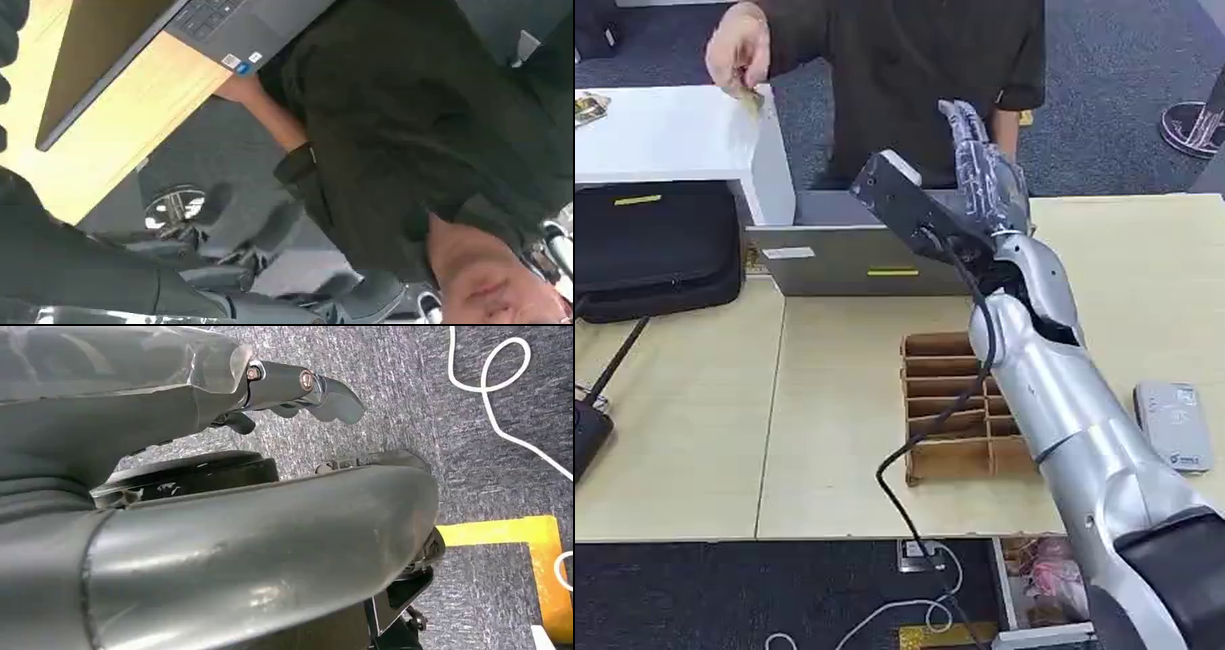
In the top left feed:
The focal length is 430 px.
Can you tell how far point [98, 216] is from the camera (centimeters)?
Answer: About 155.4 cm from the camera.
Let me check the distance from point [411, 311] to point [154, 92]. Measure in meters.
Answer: That's roughly 3.064 m.
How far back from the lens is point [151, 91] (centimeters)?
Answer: The camera is 57.0 cm from point [151, 91].
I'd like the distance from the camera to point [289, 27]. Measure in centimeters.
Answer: I'd estimate 56.1 cm.
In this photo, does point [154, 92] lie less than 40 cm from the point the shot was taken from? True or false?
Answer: False
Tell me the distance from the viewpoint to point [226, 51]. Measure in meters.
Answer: That's 0.553 m.
